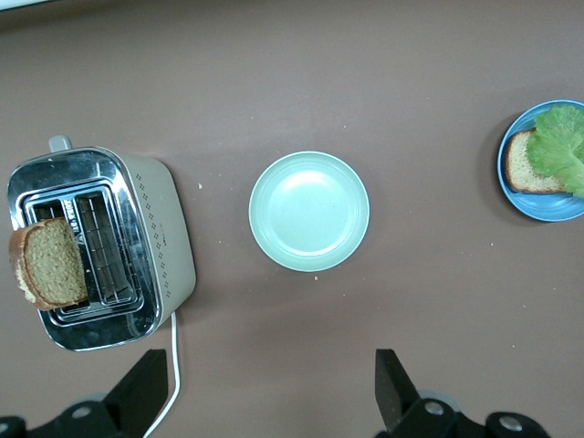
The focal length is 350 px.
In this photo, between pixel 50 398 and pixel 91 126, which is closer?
pixel 91 126

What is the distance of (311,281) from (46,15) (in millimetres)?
621

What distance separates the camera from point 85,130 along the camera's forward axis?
23.30 inches

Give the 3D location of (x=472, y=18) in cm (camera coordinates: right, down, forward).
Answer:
(29.4, -33.8, 58.0)

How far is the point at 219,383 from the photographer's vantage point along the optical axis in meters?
0.64

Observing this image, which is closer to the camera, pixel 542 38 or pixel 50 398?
pixel 542 38

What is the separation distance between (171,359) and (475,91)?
704 millimetres

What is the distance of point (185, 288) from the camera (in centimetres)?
54.9

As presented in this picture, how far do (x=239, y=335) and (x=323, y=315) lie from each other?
153 millimetres

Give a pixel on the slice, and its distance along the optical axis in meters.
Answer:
[50, 260], 0.410 meters

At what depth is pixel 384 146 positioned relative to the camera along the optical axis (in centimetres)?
59.8

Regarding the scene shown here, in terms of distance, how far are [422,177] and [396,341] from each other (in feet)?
0.96

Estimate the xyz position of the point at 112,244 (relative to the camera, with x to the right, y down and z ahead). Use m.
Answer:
(-0.234, 0.027, 0.451)

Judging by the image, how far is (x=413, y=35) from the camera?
582mm

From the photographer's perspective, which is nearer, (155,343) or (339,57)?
(339,57)

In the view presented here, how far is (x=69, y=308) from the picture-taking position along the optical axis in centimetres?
43.4

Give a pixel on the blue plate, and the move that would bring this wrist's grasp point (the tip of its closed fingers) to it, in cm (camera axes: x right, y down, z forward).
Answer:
(547, 204), offset (44.3, -9.3, 43.5)

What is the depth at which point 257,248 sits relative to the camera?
2.010 ft

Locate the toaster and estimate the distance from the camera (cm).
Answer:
(155, 229), 46.4 cm

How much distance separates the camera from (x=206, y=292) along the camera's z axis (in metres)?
0.62
